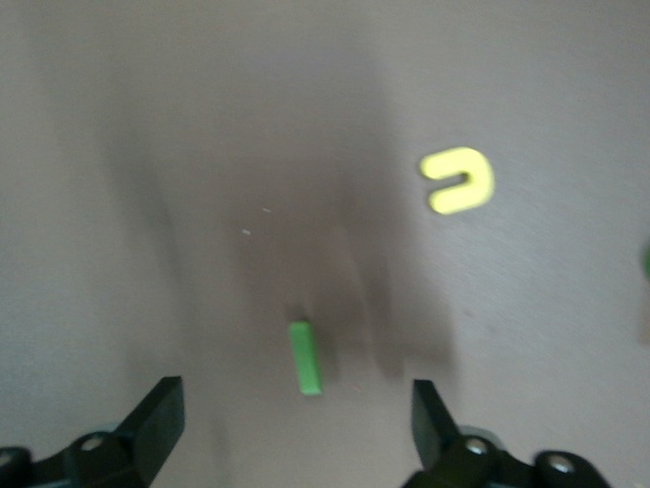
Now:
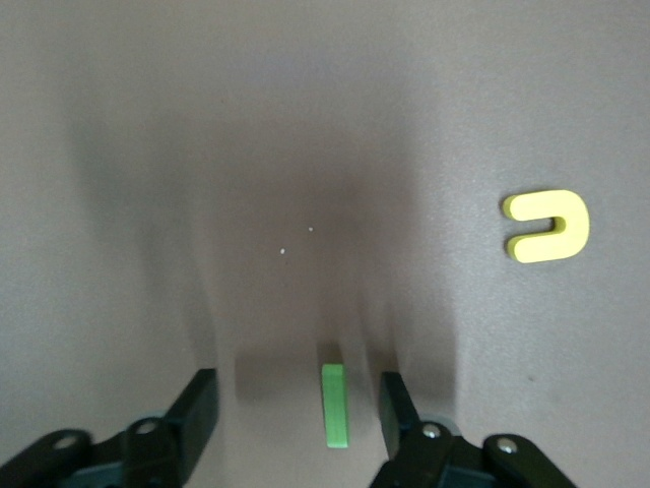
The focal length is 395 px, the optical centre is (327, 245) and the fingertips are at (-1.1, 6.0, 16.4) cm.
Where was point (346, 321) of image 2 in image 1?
[306, 283]
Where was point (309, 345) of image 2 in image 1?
[276, 307]
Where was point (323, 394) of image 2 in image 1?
[292, 347]
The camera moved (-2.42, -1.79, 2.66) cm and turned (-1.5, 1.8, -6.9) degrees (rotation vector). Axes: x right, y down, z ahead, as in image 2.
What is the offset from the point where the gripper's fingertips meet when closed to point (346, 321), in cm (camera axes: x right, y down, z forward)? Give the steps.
In image 1: (306, 283)
Lens distortion: small
Corrected for the turn = (306, 283) rotated by (1.5, -1.8, 6.9) degrees = (290, 269)
Shift in x = 290 - 346 = -56 px
Pixels from centre = 290 - 327 = -37 px
Depth = (focal length * move right - pixels from centre * move ahead) / shift = (395 * (-2.42) - (-37) * 2.66) / (-56) = (-955.9 - (-98.42)) / (-56) = -857.48 / (-56) = 15.3 cm
Right of the camera = (x - centre x) * depth / focal length = (346 - 327) * 15.3 / 395 = 0.7 cm
Down from the camera = (y - centre y) * depth / focal length = (321 - 245) * 15.3 / 395 = 2.9 cm
From the fingertips = (right, down, depth) - fingertips = (0.7, 2.9, 15.3) - (-1.1, 6.0, 16.4) = (1.8, -3.1, -1.1) cm
Is that point where the fingertips would close? no
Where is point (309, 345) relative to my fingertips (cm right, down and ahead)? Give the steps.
In image 1: (276, 307)
Lens distortion: small
Corrected for the turn = (276, 307) rotated by (1.5, -1.8, 6.9) degrees = (257, 289)
Shift in y = 289 - 345 = -56 px
Pixels from centre = 289 - 245 = 44 px
Depth = (focal length * move down - pixels from centre * move ahead) / shift = (395 * (-1.79) - 44 * 2.66) / (-56) = (-707.05 - 117.04) / (-56) = -824.09 / (-56) = 14.7 cm
Right of the camera = (x - centre x) * depth / focal length = (309 - 327) * 14.7 / 395 = -0.7 cm
Down from the camera = (y - centre y) * depth / focal length = (345 - 245) * 14.7 / 395 = 3.7 cm
From the fingertips = (right, down, depth) - fingertips = (-0.7, 3.7, 14.7) - (-1.1, 6.0, 16.4) = (0.4, -2.3, -1.7) cm
Is that point where the fingertips would close? no
